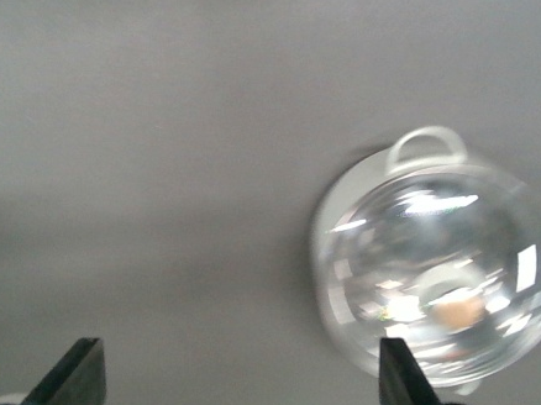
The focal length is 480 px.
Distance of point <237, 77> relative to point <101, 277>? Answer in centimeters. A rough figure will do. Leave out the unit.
32
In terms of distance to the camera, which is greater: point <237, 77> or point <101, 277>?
point <101, 277>
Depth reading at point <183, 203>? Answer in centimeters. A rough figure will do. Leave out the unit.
61
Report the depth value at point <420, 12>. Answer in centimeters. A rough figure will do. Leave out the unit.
53
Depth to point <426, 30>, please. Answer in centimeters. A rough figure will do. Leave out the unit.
54
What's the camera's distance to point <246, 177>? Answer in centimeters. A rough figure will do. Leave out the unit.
60
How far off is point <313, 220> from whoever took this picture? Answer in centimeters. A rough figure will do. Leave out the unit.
61
